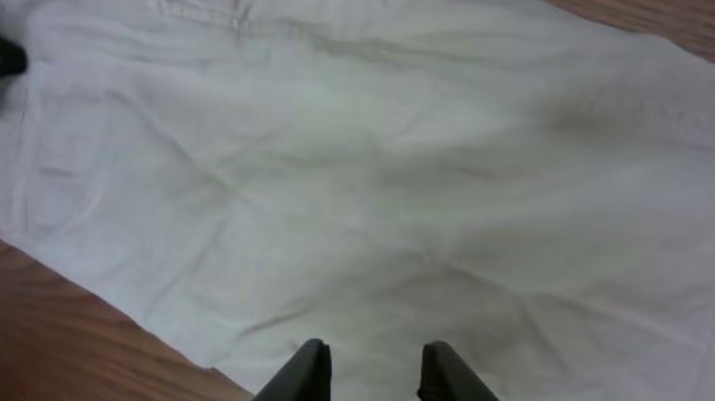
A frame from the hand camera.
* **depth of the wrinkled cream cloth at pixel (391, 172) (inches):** 9.9
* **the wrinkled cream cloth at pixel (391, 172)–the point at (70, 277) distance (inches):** 10.9
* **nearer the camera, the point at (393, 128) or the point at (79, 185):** point at (393, 128)
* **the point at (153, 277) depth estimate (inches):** 12.4
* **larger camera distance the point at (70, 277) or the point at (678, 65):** point at (70, 277)
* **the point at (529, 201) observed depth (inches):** 9.0
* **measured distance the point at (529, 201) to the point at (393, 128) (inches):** 3.5
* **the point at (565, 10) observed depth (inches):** 8.6
